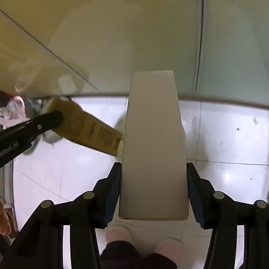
Judging by eye, the white box @ [153, 144] is 4.6 inches from the camera.
The span of the white box @ [153, 144] from edge to edge is 1.9 inches.
